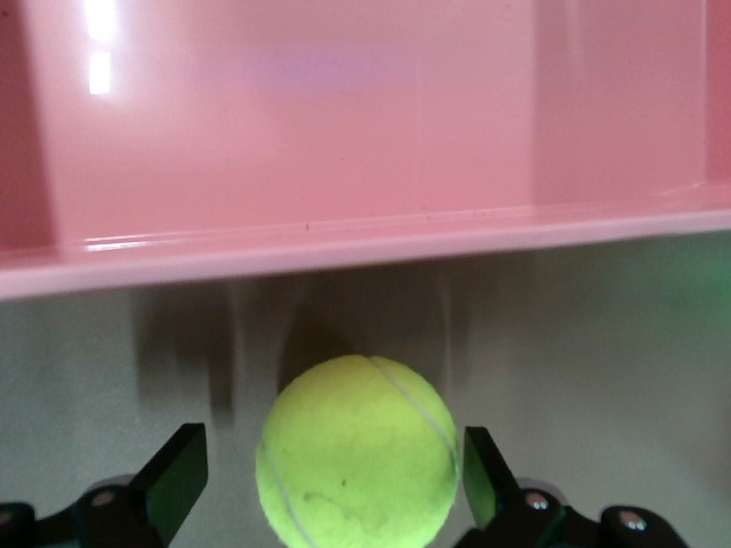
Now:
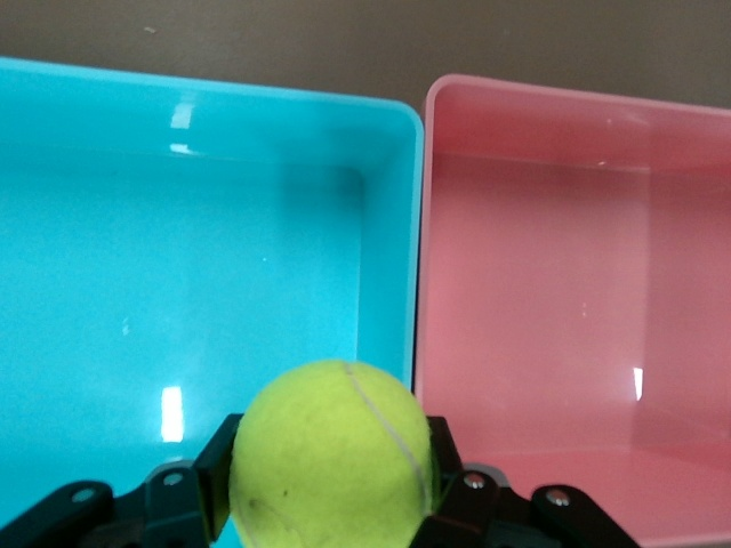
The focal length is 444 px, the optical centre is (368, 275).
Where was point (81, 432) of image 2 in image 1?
out of view
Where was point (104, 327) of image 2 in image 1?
out of view
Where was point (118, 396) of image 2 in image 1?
out of view
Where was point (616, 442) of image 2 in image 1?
[504, 211]
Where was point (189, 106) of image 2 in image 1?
out of view
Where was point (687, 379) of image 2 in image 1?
[621, 93]
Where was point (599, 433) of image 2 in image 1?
[469, 194]
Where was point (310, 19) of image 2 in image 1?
out of view
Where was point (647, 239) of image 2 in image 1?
out of view
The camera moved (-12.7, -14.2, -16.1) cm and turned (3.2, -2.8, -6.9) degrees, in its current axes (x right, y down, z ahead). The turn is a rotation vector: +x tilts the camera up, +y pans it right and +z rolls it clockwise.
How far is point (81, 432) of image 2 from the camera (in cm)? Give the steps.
Same point in image 1: out of view, so can't triangulate
Depth ≈ 28.0 cm
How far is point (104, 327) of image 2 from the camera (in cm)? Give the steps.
Same point in image 1: out of view, so can't triangulate
Depth ≈ 28.1 cm
